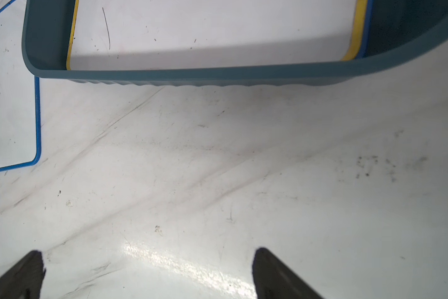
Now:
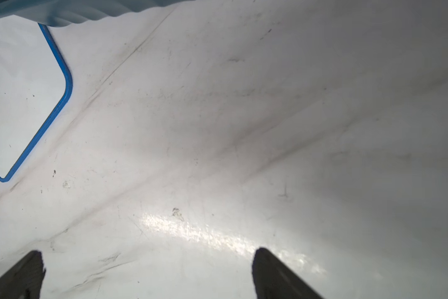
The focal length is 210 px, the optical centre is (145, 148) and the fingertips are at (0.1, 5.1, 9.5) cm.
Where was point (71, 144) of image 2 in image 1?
[77, 170]
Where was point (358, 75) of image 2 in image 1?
[272, 146]
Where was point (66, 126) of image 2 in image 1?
[75, 155]
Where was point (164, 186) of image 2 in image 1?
[150, 208]
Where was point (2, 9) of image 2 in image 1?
[49, 74]
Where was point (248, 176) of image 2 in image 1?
[208, 204]
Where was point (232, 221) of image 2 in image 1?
[196, 237]
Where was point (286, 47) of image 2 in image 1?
[232, 123]
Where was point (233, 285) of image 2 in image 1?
[195, 286]
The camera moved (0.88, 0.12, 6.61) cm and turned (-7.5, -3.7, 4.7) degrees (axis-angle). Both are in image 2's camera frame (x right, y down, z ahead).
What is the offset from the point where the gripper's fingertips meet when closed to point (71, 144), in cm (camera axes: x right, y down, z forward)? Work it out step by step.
Match in image 1: (77, 170)
Lens distortion: small
Corrected for the turn = (77, 170) rotated by (7.5, 3.7, -4.7) degrees = (93, 147)
Shift in x = 93 - 71 = 22 px
Pixels from centre = 93 - 145 = -52 px
Depth = (focal length · move right - pixels from centre · move ahead) / shift = (210 · 0.88 - (-52) · 6.61) / 22 = (184.8 - (-343.72)) / 22 = 528.52 / 22 = 24.0 cm
Right of the camera ≈ -8.4 cm
Down from the camera ≈ -0.3 cm
Offset = (right, down, depth) - fingertips = (-8.4, -0.3, 24.0) - (0.1, 5.1, 9.5) = (-8.5, -5.4, 14.5) cm
Between the fingers? no
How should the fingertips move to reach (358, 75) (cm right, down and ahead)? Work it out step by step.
Match in image 1: (272, 146)
Lens distortion: small
Corrected for the turn = (272, 146) rotated by (7.5, 3.7, -4.7) degrees = (291, 106)
Shift in x = 291 - 358 = -67 px
Pixels from centre = 291 - 145 = 146 px
Depth = (focal length · move right - pixels from centre · move ahead) / shift = (210 · 0.88 - 146 · 6.61) / (-67) = (184.8 - 965.06) / (-67) = -780.26 / (-67) = 11.6 cm
Right of the camera ≈ 11.8 cm
Down from the camera ≈ -3.7 cm
Offset = (right, down, depth) - fingertips = (11.8, -3.7, 11.6) - (0.1, 5.1, 9.5) = (11.7, -8.8, 2.1) cm
Between the fingers? no
